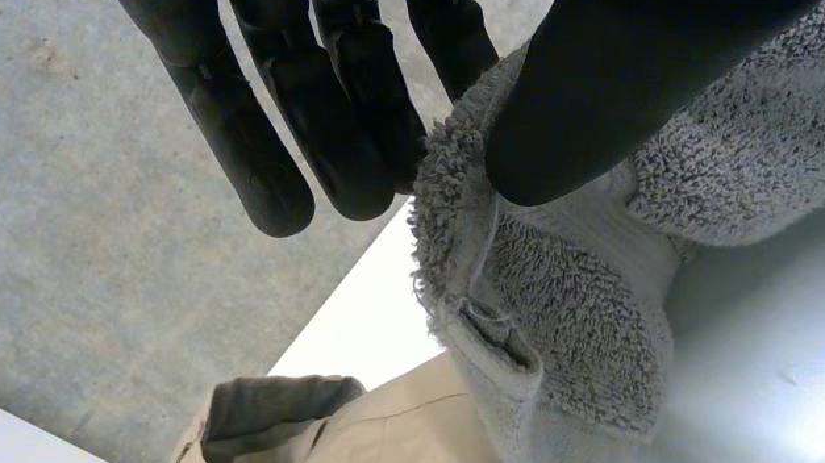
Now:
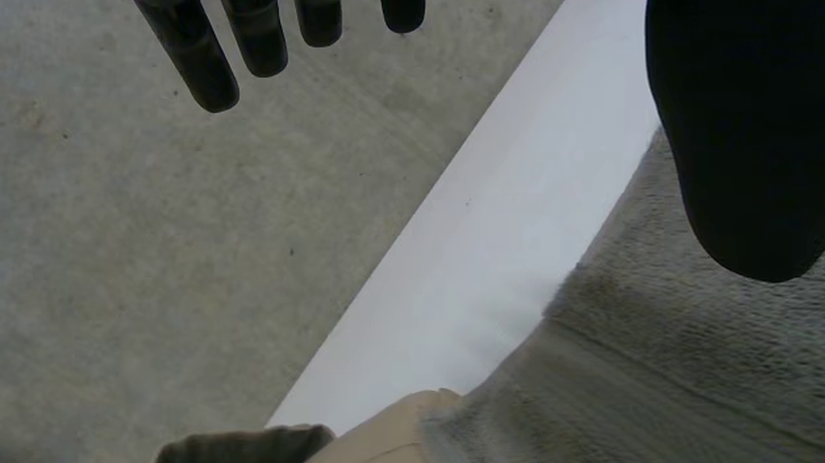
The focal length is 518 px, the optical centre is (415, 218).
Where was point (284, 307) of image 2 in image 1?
[287, 266]
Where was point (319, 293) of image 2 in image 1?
[321, 256]
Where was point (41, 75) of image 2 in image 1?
[54, 11]
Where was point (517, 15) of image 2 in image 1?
out of view
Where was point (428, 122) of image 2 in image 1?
[439, 96]
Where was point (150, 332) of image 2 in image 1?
[153, 282]
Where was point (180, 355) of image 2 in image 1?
[181, 307]
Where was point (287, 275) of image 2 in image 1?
[292, 236]
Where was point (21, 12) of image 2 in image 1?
out of view
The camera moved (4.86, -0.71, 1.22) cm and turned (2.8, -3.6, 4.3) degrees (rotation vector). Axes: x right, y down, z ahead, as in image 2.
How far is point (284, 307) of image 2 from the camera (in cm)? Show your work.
Match in image 1: (287, 266)
Lens distortion: small
Without the rotation = (287, 266) rotated by (-2.8, 3.6, -4.3) degrees = (325, 299)
Shift in x = 325 - 284 = 41 px
Pixels from centre = 325 - 415 = -90 px
Depth = (focal length * move right - pixels from centre * move ahead) / shift = (518 * 4.86 - (-90) * 1.22) / 41 = (2517.48 - (-109.8)) / 41 = 2627.28 / 41 = 64.1 cm
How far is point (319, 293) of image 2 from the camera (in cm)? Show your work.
Match in image 1: (321, 256)
Lens distortion: small
Without the rotation = (321, 256) rotated by (-2.8, 3.6, -4.3) degrees = (358, 287)
Shift in x = 358 - 319 = 39 px
Pixels from centre = 358 - 415 = -57 px
Depth = (focal length * move right - pixels from centre * move ahead) / shift = (518 * 4.86 - (-57) * 1.22) / 39 = (2517.48 - (-69.54)) / 39 = 2587.02 / 39 = 66.3 cm
